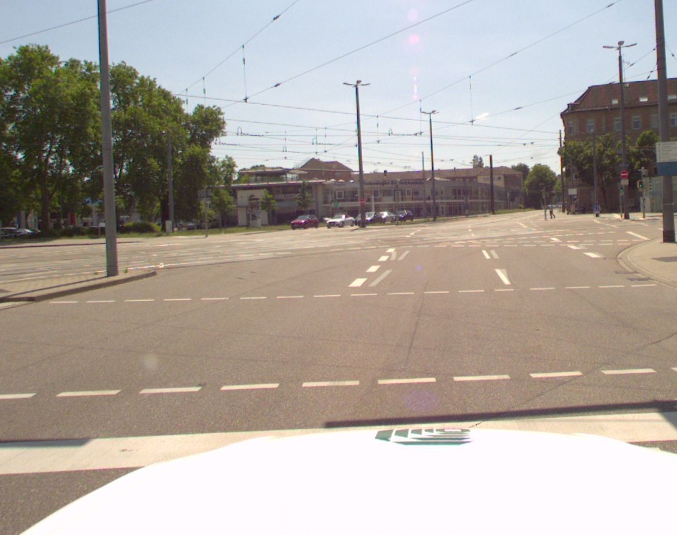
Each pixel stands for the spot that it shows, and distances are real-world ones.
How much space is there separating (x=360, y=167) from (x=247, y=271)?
40120 mm

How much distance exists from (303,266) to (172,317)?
840cm

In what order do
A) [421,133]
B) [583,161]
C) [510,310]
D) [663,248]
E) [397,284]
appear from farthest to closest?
1. [583,161]
2. [421,133]
3. [663,248]
4. [397,284]
5. [510,310]

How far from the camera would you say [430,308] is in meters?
9.29

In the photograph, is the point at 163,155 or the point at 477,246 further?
the point at 163,155

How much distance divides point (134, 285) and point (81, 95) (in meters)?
52.1

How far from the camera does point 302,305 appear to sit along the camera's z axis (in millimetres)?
10162

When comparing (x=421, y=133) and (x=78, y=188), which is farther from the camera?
(x=78, y=188)

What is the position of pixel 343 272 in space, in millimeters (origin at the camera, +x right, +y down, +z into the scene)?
(218, 117, 15399)

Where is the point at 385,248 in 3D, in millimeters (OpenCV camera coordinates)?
(1938, -739, 22822)

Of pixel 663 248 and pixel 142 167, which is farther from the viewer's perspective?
pixel 142 167

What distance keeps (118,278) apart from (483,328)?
33.1ft

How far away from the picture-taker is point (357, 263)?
1770 centimetres

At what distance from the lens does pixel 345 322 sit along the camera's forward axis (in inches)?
327

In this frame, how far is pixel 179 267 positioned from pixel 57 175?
5107 centimetres

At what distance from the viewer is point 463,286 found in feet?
38.8

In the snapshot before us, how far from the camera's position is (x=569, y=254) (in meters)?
18.0

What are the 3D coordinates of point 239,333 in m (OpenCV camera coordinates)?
(-1.23, 0.82, 7.91)

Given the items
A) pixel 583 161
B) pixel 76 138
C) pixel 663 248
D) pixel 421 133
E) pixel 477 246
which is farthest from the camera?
pixel 583 161

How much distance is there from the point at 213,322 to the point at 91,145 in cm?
5957

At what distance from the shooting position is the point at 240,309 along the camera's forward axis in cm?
987

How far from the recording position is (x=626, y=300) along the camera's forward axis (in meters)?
9.25

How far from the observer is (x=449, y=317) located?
8.40 m
